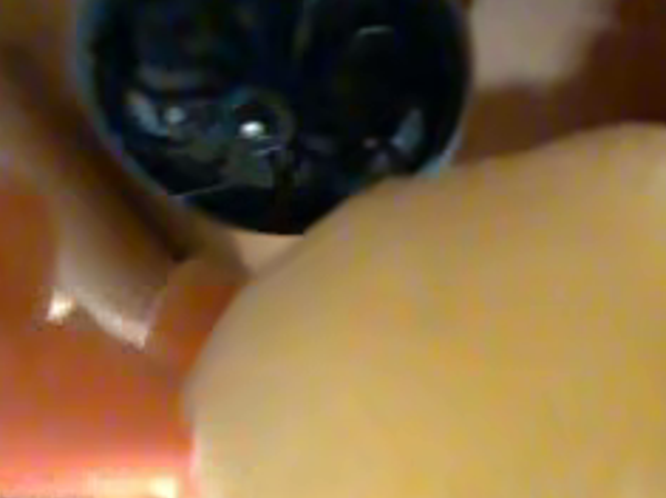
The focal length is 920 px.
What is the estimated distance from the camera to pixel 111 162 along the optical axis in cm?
16.5

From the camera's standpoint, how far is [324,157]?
0.15 metres

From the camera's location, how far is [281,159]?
147mm

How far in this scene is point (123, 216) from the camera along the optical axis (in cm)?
16.9

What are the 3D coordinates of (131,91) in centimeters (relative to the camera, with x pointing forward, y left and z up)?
(14.4, 2.9, 2.4)

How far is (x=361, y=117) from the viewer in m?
0.14

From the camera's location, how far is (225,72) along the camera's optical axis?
0.462 feet

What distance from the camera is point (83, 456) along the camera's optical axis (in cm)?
9.3

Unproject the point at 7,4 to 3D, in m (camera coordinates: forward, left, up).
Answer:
(0.150, 0.048, 0.038)

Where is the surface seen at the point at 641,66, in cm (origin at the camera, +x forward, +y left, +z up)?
(14.0, -4.9, 2.9)

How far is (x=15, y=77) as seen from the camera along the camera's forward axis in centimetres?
15.6

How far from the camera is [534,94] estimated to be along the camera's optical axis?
0.14 m
